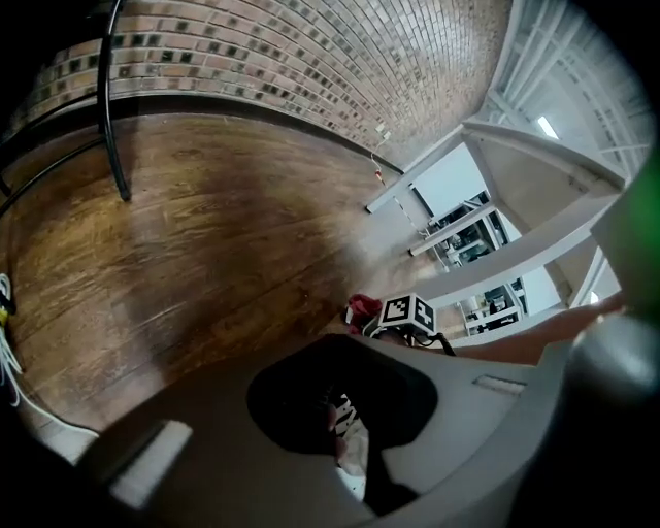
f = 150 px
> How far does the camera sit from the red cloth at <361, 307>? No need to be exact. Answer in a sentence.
Looking through the camera, the red cloth at <361, 307> is about 37 cm away.
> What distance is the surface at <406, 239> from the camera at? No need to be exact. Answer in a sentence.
The surface at <406, 239> appears at a camera distance of 123 cm.
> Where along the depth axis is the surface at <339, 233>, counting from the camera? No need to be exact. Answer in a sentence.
The surface at <339, 233> is at a depth of 65 cm.
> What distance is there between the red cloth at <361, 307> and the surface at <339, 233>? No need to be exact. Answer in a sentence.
As the crow flies, the red cloth at <361, 307> to the surface at <339, 233> is 36 cm.
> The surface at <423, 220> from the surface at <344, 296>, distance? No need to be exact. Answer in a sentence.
The distance separating the surface at <423, 220> and the surface at <344, 296> is roughly 239 cm.
